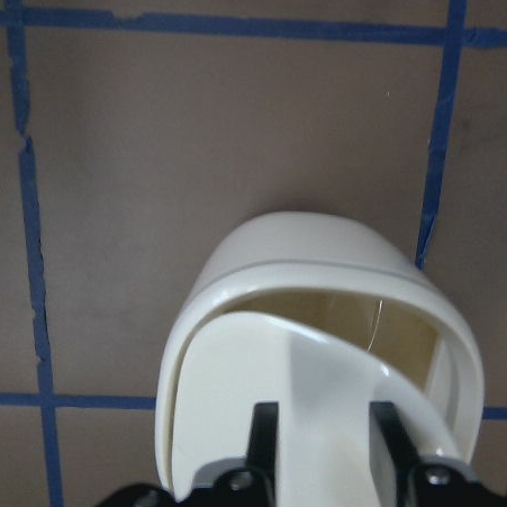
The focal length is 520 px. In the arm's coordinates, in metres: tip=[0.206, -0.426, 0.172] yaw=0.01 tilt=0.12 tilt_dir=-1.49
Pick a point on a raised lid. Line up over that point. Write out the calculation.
Raised lid: pixel (310, 370)
Where the gripper would land: (322, 414)
Offset right in the image ≈ -0.003 m
Offset up in the image ≈ 0.015 m
Image right, in the arm's axes = (cos(yaw), sin(yaw)) = (cos(0.01), sin(0.01)) = (1.000, 0.010)
Image up, in the arm's axes = (-sin(yaw), cos(yaw)) = (-0.010, 1.000)
Move = offset right × image right + offset up × image up = -0.003 × (1.000, 0.010) + 0.015 × (-0.010, 1.000) = (-0.003, 0.015) m
New position = tip + move = (0.206, -0.426) + (-0.003, 0.015) = (0.203, -0.411) m
Distance to move = √((-0.003)² + 0.015²) = 0.015 m
Already lined up (within 0.02 m)? 0.015 < 0.02, so yes
